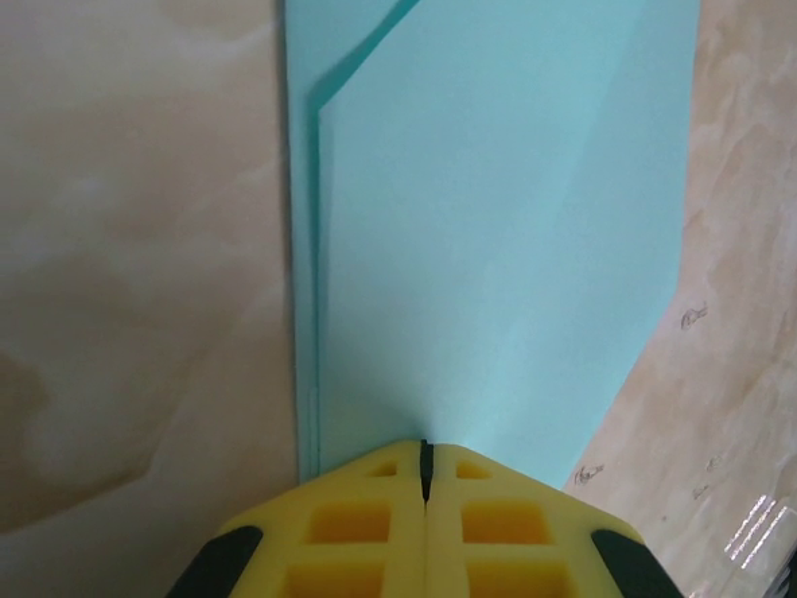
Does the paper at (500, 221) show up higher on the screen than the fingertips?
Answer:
Yes.
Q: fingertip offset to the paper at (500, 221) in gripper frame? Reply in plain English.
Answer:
The displacement from the fingertips to the paper at (500, 221) in the end-effector frame is 0.013 m to the right, 0.041 m up and 0.018 m forward.
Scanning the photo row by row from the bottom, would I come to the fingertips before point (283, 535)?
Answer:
No.
